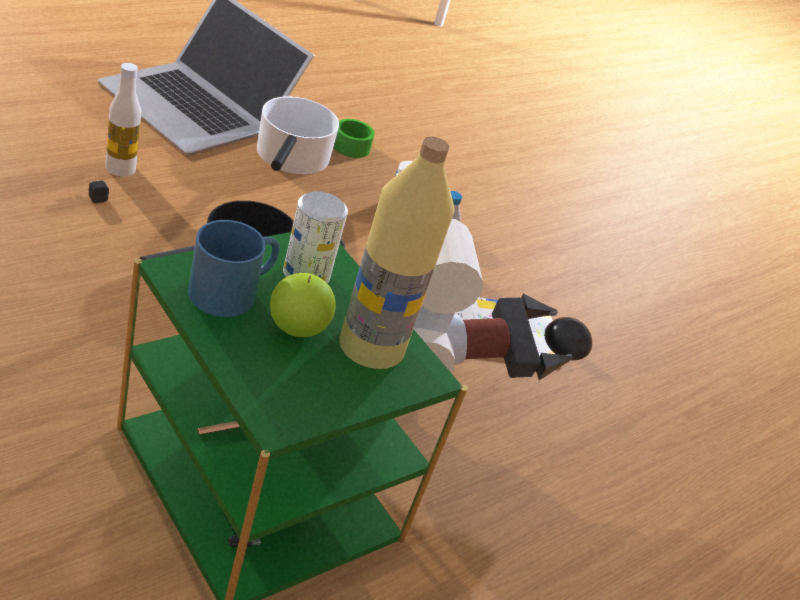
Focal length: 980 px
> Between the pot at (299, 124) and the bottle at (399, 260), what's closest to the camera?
the bottle
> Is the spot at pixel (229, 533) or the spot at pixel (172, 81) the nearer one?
That would be the spot at pixel (229, 533).
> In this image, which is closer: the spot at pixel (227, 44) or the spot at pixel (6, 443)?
The nearer one is the spot at pixel (6, 443).
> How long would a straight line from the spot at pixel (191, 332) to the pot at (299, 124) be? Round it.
Roughly 4 ft.
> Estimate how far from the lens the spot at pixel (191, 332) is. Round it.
I'd estimate 4 ft.
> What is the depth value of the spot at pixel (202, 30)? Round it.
I'd estimate 8 ft.
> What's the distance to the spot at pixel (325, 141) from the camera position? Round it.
The depth is 7 ft.
